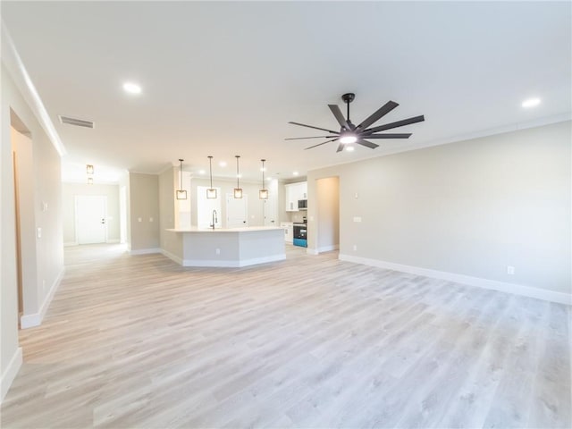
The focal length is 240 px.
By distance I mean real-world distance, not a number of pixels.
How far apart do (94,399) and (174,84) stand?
111 inches

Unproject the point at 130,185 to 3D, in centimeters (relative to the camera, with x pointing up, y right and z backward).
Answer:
(92, -495, -760)

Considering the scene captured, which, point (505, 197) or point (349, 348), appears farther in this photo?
point (505, 197)

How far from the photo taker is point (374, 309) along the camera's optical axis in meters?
3.30

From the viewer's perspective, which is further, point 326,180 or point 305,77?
point 326,180

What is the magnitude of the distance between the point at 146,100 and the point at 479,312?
199 inches

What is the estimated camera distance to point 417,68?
2.29 m

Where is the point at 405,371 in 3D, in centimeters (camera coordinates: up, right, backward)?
(-135, 103, -207)

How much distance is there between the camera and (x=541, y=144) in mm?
3662

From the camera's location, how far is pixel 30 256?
9.53 ft

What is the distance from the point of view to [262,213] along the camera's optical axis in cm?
1027

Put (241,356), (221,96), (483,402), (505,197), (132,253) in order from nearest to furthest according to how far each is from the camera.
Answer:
(483,402)
(241,356)
(221,96)
(505,197)
(132,253)

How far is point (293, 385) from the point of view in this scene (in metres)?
1.90

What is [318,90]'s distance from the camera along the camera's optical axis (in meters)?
2.66

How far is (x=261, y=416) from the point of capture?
1.62 m

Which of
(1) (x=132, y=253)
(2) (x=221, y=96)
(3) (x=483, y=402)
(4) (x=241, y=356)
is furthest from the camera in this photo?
(1) (x=132, y=253)

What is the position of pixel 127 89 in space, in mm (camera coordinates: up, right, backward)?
(1344, -1710, -2582)

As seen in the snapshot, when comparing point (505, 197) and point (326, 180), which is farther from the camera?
point (326, 180)

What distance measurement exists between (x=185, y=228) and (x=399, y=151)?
561 centimetres

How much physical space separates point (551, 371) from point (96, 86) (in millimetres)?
5070

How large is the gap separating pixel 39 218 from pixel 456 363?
5119 millimetres

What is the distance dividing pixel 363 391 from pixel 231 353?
122cm

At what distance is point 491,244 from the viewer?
4.14 meters
